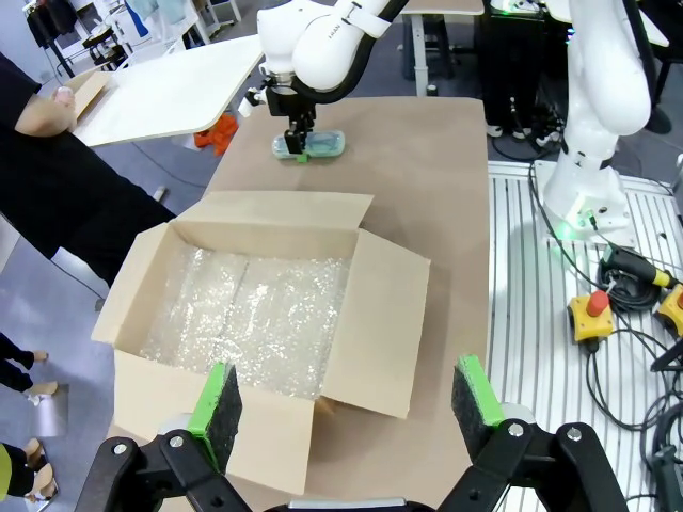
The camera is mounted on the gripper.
the box @ (x=267, y=320)/the spot at (x=495, y=165) farther from lens:
the spot at (x=495, y=165)
camera depth of the spot at (x=79, y=186):
77.7 centimeters
which nearer the spot at (x=69, y=452) or the spot at (x=536, y=141):
the spot at (x=69, y=452)
the spot at (x=388, y=62) to the box @ (x=267, y=320) straight line:
258.3 centimeters
camera depth of the spot at (x=396, y=214):
68.8 centimeters
viewer distance to the spot at (x=388, y=62):
260.3 centimeters
the spot at (x=292, y=336) depth (from camera):
59.0 centimeters
estimated 3D distance, the spot at (x=79, y=186) to the spot at (x=396, y=214):
74.6 centimeters
